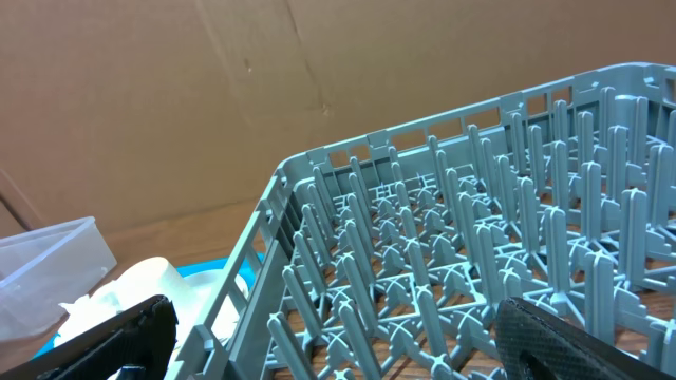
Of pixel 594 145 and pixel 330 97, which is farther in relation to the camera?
pixel 330 97

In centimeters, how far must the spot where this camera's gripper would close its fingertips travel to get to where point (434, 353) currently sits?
18.9

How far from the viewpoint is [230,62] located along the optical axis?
1.893ft

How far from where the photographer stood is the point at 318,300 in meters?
0.365

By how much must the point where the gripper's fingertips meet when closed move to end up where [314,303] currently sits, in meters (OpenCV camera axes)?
(-0.022, 0.087, 0.268)

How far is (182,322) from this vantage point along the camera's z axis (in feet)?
1.197

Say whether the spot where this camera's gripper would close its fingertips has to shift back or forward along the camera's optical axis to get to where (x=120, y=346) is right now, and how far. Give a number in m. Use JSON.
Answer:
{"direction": "back", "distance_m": 0.023}

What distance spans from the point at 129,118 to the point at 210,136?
0.542 ft

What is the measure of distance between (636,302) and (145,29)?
0.716 m

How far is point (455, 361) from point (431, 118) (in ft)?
1.053

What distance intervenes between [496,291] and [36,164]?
0.921 m

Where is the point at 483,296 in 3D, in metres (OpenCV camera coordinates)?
(0.129, 0.093, 0.296)

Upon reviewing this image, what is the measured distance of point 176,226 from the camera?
705 millimetres

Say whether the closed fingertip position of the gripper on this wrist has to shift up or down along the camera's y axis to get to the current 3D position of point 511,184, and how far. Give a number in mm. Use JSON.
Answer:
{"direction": "up", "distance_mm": 40}

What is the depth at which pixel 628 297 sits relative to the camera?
0.764ft

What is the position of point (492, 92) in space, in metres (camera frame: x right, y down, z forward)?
(0.248, -0.152, 0.537)

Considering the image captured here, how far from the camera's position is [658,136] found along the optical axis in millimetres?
415

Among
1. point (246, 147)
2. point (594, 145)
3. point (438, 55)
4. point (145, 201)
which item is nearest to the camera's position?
point (594, 145)

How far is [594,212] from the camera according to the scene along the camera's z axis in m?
0.304

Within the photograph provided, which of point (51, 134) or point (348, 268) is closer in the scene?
point (348, 268)

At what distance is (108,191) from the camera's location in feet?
2.448

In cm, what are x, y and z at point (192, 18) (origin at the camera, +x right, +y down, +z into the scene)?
(-23.1, -27.7, 55.2)

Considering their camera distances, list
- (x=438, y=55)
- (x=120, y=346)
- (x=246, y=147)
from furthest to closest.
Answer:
1. (x=246, y=147)
2. (x=438, y=55)
3. (x=120, y=346)

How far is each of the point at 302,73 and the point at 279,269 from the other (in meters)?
0.334

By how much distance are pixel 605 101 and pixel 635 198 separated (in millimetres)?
282

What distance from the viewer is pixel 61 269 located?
1.695ft

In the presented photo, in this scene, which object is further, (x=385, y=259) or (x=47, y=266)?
(x=47, y=266)
